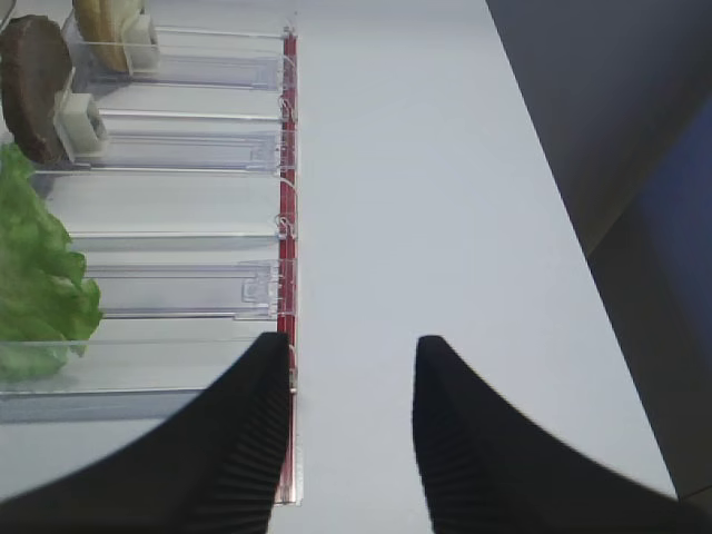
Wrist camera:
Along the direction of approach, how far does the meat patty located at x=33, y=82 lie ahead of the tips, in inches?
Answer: 9
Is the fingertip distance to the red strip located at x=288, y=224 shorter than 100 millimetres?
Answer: No.
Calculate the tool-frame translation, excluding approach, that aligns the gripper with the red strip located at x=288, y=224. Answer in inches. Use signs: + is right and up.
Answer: -2, -2
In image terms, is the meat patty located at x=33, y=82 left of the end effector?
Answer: Yes.
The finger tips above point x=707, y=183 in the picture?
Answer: No.
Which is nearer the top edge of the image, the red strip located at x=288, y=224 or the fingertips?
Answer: The red strip located at x=288, y=224.
